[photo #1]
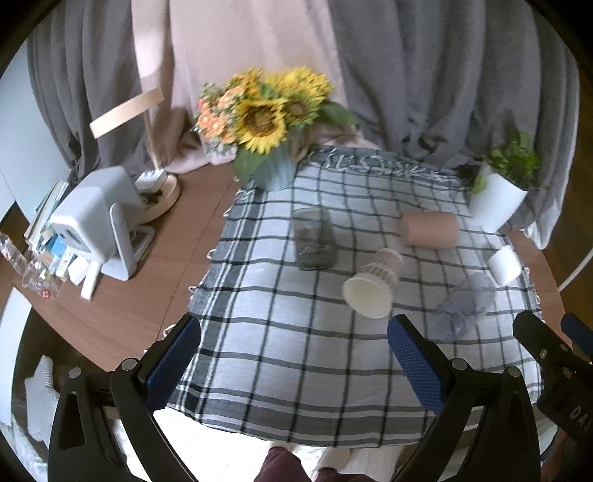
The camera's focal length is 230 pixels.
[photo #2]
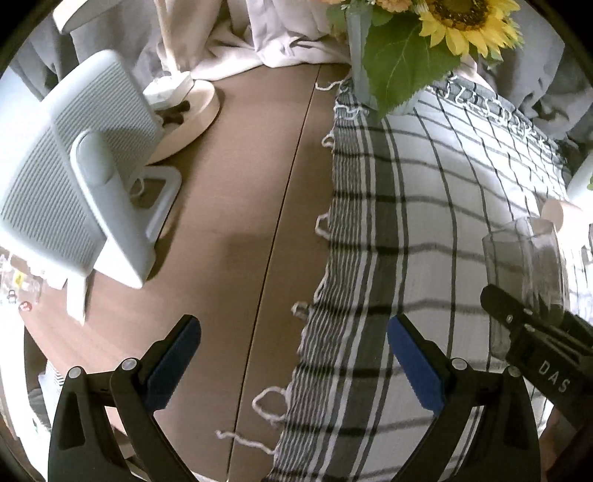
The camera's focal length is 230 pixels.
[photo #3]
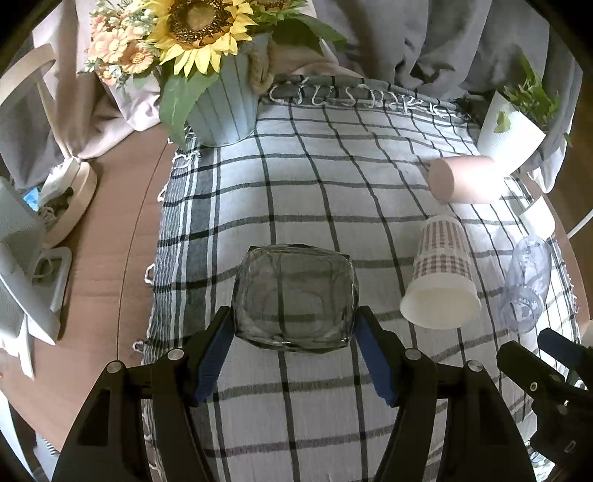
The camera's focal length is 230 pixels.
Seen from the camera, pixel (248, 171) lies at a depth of 10.4 in.
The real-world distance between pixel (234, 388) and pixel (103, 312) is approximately 6.8 in.
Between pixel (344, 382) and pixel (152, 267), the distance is 8.5 in.
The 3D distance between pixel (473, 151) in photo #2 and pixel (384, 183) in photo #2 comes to 7.3 in.
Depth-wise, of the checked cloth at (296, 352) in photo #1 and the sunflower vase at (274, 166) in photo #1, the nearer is the checked cloth.
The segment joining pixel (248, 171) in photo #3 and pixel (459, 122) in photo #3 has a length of 19.8 in.
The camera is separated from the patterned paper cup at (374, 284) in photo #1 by 10.6 in.
